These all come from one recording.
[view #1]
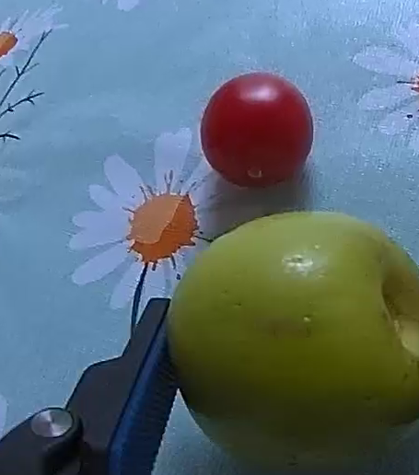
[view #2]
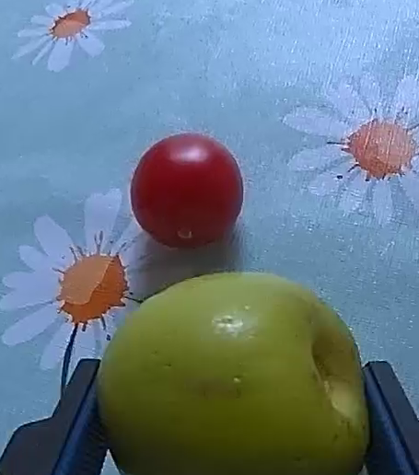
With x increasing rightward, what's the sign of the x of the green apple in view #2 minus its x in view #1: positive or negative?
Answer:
Negative
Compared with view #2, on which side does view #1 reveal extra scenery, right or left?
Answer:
Left
